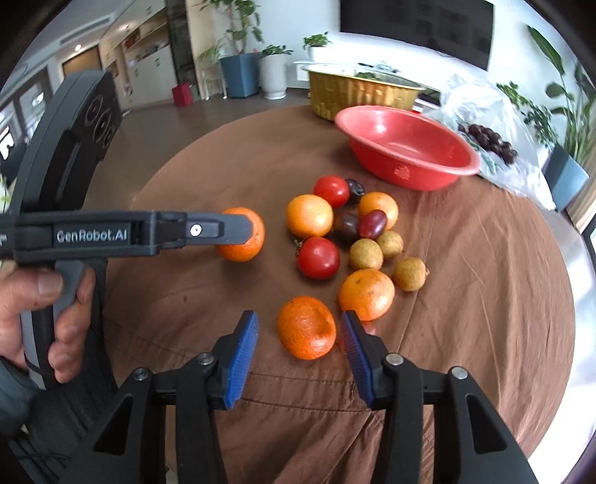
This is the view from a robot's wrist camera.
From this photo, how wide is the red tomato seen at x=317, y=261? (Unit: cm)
3.1
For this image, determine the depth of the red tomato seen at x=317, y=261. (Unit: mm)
161
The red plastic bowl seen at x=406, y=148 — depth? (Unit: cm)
30.0
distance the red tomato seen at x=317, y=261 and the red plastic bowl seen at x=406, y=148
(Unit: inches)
10.7
